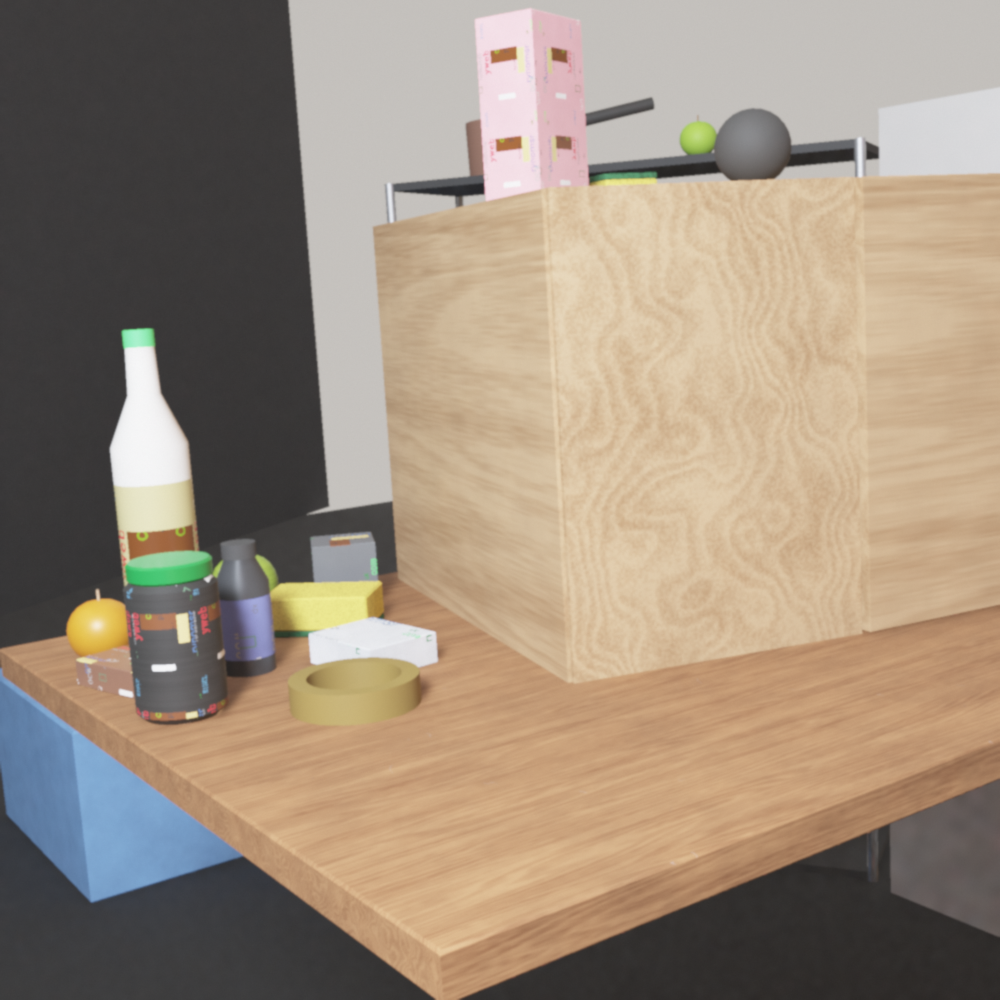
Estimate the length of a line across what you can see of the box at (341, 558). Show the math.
Physical size ≈ 6.5 cm
Edge pixels: (312, 561), (375, 556)
Size in the image = √((375 − 312)² + (561 − 556)²) = 63 px
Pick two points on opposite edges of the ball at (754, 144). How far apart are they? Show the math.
Physical size ≈ 6.5 cm
Edge pixels: (714, 144), (791, 144)
Size in the image = 791 − 714 = 77 px
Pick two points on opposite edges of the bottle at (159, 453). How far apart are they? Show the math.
Physical size ≈ 7.4 cm
Edge pixels: (111, 459), (188, 451)
Size in the image = √((188 − 111)² + (459 − 451)²) = 77 px
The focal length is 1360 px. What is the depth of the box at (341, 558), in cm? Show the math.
Depth = focal length × physical size ÷ size in the image = 1360 × 6.5 ÷ 63 = 140.3 cm
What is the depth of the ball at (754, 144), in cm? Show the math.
Depth = focal length × physical size ÷ size in the image = 1360 × 6.5 ÷ 77 = 114.8 cm
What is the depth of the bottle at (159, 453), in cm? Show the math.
Depth = focal length × physical size ÷ size in the image = 1360 × 7.4 ÷ 77 = 130.7 cm
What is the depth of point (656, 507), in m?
1.11
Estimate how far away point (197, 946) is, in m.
2.15
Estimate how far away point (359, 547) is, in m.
1.42
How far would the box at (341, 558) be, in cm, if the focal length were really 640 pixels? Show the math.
Depth = focal length × physical size ÷ size in the image = 640 × 6.5 ÷ 63 = 66.0 cm
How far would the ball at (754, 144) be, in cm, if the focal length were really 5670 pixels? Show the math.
Depth = focal length × physical size ÷ size in the image = 5670 × 6.5 ÷ 77 = 478.6 cm
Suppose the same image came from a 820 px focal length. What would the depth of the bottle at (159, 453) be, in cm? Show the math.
Depth = focal length × physical size ÷ size in the image = 820 × 7.4 ÷ 77 = 78.8 cm
